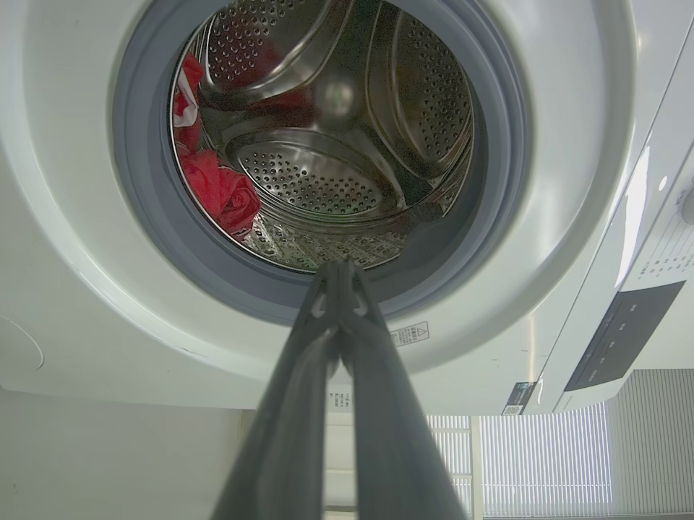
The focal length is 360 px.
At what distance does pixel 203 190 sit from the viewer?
1.465 feet

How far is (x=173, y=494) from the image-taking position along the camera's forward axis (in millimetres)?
995

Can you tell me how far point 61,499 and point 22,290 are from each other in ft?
1.598

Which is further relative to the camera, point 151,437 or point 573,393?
point 151,437

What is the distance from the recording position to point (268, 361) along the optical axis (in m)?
0.430

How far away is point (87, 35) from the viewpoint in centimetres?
24.8

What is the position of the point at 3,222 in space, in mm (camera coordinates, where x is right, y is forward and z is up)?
(-319, 317, 35)

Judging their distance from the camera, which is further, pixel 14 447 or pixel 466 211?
pixel 14 447

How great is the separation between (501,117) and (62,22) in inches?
13.04

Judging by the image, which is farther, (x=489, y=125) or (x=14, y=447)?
(x=14, y=447)

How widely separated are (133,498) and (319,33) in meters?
1.056

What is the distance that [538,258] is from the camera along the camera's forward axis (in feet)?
1.102

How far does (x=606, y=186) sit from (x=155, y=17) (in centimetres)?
36.4

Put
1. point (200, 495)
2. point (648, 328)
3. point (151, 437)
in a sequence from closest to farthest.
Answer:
point (648, 328)
point (151, 437)
point (200, 495)

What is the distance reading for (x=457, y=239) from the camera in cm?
34.2

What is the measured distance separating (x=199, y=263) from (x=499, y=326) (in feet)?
1.034

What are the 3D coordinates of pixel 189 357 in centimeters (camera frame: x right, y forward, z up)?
(-17.9, 40.6, -11.1)

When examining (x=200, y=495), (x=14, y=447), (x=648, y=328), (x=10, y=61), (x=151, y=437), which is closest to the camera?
(x=10, y=61)

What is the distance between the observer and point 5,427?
1.666 ft

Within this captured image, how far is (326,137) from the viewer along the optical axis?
2.206 ft

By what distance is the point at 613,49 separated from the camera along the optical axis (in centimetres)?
23.1

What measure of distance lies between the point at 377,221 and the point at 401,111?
23.6 centimetres

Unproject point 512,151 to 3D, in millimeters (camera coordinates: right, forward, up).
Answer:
(134, 286, 88)
